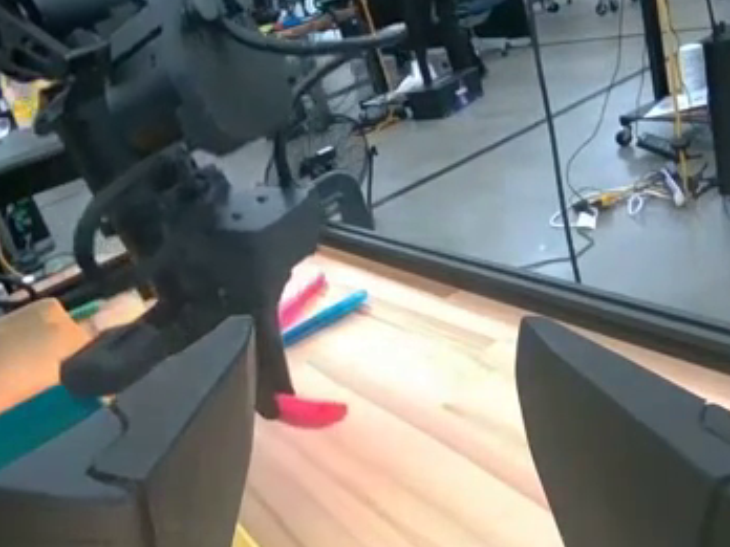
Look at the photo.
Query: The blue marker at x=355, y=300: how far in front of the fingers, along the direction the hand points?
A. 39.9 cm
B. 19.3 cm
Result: A. 39.9 cm
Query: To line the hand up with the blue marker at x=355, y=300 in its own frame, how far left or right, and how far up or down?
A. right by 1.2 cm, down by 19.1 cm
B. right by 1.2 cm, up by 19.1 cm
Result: A. right by 1.2 cm, down by 19.1 cm
